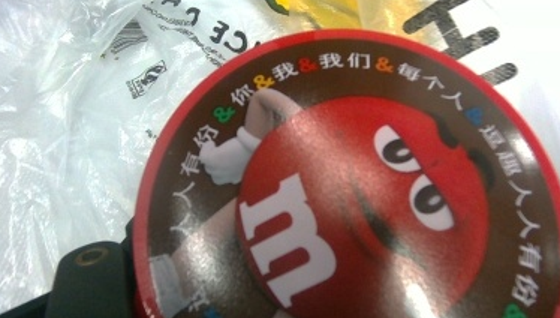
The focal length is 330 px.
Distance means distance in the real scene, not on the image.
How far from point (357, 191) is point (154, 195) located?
39 millimetres

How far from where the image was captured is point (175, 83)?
0.15 m

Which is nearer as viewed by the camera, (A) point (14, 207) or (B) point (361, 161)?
(B) point (361, 161)

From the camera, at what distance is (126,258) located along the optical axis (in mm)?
69

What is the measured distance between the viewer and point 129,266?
2.69 inches

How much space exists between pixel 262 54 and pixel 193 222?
0.04m

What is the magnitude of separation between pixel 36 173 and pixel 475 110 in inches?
5.10

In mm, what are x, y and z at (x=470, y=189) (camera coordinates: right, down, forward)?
(38, 6, 63)

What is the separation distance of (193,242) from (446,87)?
6.2cm

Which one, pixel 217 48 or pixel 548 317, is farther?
pixel 217 48

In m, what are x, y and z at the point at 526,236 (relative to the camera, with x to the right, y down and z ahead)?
(0.047, 0.015, 0.060)

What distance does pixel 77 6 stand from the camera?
15.5cm

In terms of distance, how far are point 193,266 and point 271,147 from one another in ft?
0.09

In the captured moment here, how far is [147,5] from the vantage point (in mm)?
180

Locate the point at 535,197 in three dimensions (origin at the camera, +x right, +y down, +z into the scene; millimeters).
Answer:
(51, 8, 62)

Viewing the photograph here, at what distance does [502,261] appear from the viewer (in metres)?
0.06

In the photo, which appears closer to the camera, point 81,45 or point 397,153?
point 397,153

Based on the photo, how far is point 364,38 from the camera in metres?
0.07

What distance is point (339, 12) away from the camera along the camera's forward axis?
0.16 meters

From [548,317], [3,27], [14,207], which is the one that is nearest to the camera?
[548,317]

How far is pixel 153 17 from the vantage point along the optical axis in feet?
0.58

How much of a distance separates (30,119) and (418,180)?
13.3 centimetres

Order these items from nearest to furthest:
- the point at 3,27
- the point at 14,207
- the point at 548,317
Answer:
1. the point at 548,317
2. the point at 14,207
3. the point at 3,27
